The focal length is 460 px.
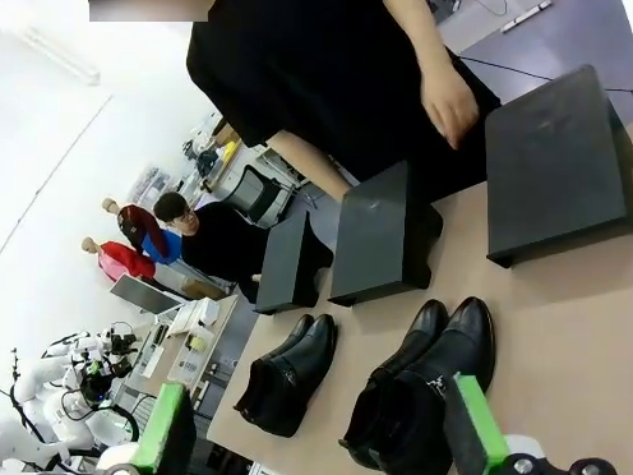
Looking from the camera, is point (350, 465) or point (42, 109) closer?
point (350, 465)

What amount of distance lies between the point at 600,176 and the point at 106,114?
6.179m

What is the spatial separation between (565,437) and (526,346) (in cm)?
14.4

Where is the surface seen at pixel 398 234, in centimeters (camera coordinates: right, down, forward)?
(14.4, -0.6, 80.2)

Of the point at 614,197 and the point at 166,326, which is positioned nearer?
the point at 614,197

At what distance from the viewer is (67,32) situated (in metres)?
4.648

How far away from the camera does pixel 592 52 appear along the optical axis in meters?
1.989

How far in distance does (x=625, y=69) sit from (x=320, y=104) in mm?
1745

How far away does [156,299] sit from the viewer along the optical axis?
2563 millimetres

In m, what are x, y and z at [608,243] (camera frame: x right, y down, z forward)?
(0.374, 0.002, 0.511)

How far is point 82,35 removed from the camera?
4.672 meters

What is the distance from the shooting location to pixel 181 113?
5607 millimetres

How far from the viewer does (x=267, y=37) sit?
83.5 cm

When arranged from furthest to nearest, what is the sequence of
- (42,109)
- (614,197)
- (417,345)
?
(42,109), (417,345), (614,197)

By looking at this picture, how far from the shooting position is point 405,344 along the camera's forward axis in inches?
26.06

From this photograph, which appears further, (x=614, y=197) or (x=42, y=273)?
(x=42, y=273)

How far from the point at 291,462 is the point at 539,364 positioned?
50.9 centimetres

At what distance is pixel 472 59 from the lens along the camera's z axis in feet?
9.954

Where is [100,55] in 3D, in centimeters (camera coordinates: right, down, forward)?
(-261.3, -225.8, 492.1)

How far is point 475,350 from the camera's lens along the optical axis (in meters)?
0.565

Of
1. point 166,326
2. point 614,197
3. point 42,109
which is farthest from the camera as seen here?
point 42,109

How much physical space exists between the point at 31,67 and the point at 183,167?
2.572 metres

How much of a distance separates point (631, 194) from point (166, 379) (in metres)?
2.386
